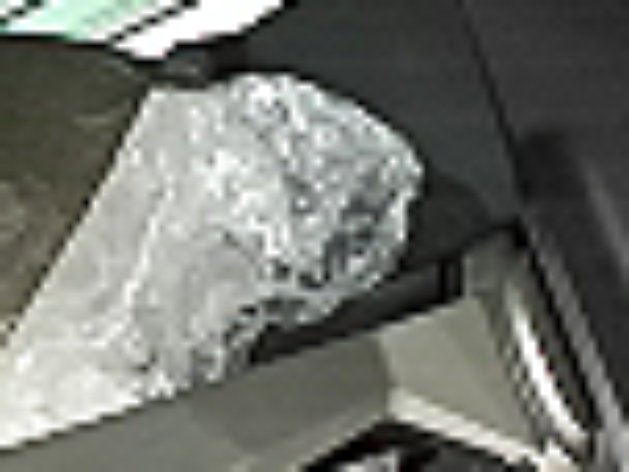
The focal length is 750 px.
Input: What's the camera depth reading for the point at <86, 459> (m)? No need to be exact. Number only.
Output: 0.15
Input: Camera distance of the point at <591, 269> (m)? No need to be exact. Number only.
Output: 0.37
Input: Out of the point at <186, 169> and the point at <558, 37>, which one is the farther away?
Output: point at <558, 37>
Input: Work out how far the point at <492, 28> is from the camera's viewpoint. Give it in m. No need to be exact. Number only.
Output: 0.42
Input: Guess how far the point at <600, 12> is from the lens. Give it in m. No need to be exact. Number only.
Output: 0.39
